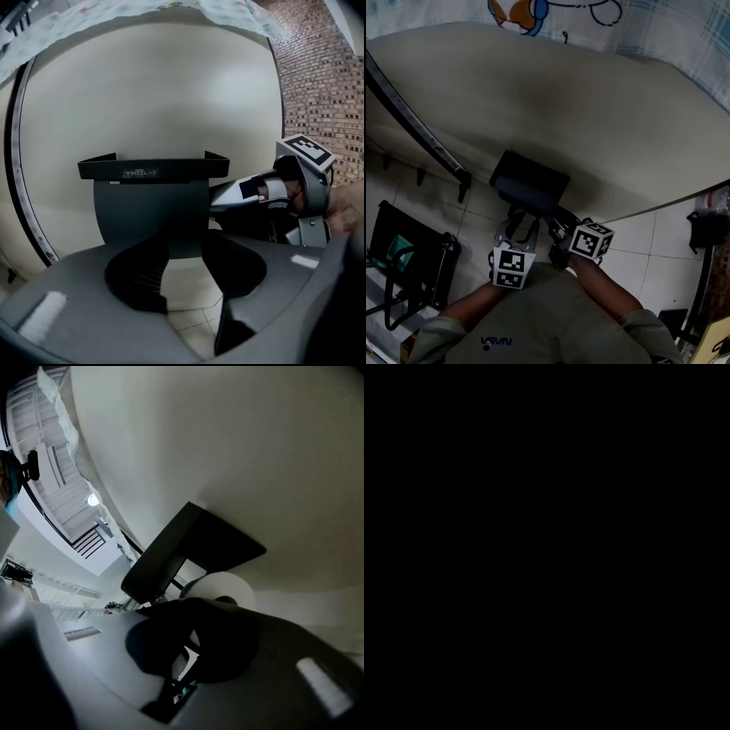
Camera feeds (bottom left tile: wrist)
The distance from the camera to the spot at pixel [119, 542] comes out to 103.0 cm.
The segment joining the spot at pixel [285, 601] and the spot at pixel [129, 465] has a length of 33.8 cm.
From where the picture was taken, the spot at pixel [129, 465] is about 13.5 cm away.
